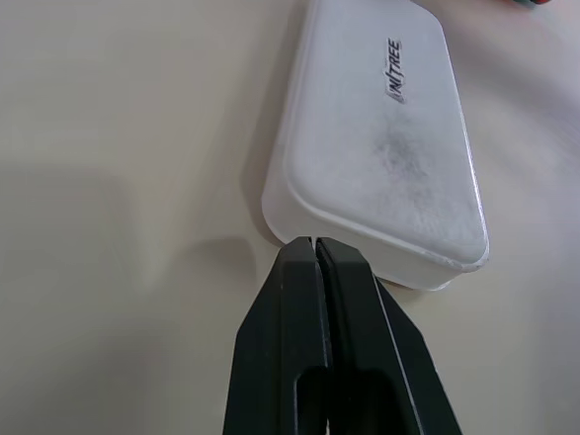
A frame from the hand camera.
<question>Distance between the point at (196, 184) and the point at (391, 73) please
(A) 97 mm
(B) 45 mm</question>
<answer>(A)</answer>
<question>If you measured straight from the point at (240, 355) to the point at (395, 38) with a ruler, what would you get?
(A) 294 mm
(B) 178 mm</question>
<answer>(B)</answer>
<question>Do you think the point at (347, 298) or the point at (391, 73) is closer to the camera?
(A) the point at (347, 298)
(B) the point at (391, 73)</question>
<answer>(A)</answer>
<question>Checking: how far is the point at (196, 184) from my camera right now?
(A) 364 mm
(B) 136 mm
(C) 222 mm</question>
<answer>(B)</answer>
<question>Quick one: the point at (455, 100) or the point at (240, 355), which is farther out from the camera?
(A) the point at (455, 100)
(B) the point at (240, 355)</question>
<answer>(A)</answer>
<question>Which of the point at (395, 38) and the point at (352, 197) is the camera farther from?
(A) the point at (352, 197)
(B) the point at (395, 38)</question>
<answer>(B)</answer>
